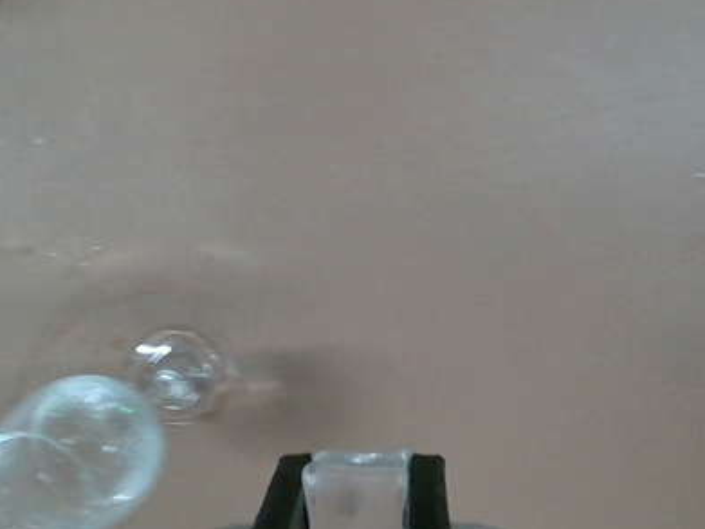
[INFO] camera depth of pixel (639, 408) (cm): 48.7
[INFO] camera depth of pixel (267, 82) (cm): 48.6
[INFO] camera depth of pixel (509, 372) (cm): 49.4
[INFO] camera depth of pixel (2, 89) (cm): 50.6
[INFO] camera depth of pixel (568, 154) (cm): 47.1
[INFO] camera depth of pixel (610, 300) (cm): 48.0
[INFO] depth reading for pixel (24, 22) (cm): 49.9
